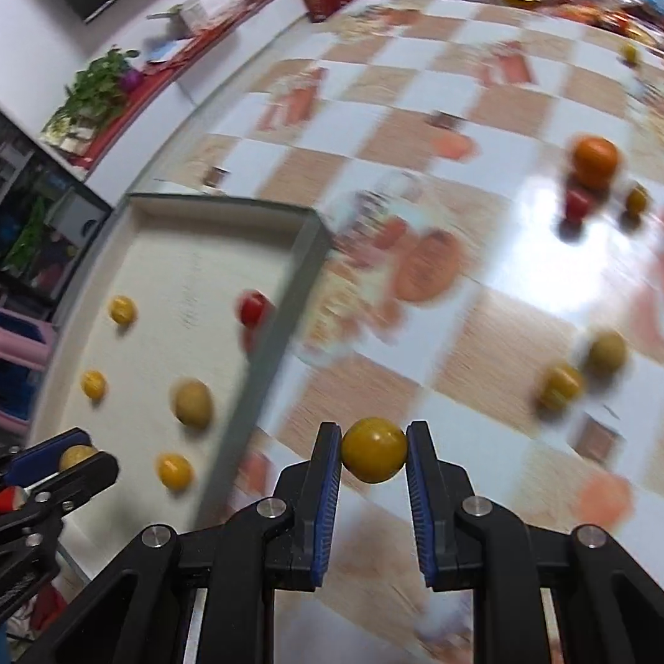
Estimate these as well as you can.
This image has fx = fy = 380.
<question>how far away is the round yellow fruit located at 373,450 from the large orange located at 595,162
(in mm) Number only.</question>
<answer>213</answer>
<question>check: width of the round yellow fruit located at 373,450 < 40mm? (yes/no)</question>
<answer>Yes</answer>
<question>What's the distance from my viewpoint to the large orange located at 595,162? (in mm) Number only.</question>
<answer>189</answer>
